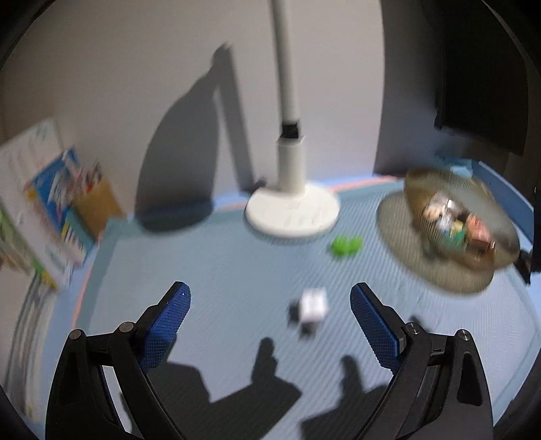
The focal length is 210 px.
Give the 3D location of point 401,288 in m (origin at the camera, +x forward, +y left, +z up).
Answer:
(0.213, -0.168, -0.079)

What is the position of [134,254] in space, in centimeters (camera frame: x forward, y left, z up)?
(29.3, 22.3, -4.9)

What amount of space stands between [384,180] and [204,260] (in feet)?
1.309

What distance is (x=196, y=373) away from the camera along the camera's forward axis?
6.40 inches

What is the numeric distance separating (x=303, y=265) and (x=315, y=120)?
0.868ft

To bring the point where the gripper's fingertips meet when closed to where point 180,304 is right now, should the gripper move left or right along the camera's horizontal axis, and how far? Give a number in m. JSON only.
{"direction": "left", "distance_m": 0.045}

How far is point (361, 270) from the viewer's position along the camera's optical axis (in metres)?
0.244

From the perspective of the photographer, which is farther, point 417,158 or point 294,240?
point 417,158

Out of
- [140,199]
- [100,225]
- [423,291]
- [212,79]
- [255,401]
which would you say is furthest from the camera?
[140,199]

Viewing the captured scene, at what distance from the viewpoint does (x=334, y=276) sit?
244 millimetres

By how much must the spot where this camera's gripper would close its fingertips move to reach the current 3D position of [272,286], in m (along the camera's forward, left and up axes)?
(0.111, -0.006, -0.039)

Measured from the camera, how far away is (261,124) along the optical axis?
33.9 centimetres

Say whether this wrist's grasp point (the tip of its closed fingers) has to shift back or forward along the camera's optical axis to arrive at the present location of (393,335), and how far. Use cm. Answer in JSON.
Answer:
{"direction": "back", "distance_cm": 6.8}

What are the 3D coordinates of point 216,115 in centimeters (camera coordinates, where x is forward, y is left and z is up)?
(31.5, 8.9, 18.9)

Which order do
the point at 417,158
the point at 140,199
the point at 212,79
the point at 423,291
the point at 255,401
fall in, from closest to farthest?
the point at 255,401
the point at 423,291
the point at 212,79
the point at 140,199
the point at 417,158

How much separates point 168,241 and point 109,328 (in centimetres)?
17.2

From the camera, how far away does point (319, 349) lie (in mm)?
177

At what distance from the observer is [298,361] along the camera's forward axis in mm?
170

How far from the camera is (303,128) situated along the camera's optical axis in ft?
1.157

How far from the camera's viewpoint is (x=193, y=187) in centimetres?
39.2

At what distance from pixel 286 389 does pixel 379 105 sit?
0.496m

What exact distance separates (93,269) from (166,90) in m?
0.334

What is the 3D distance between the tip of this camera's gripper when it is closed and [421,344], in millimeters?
98

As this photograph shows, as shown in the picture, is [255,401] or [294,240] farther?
[294,240]

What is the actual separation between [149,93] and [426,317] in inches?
20.63

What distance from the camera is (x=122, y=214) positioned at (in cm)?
36.4
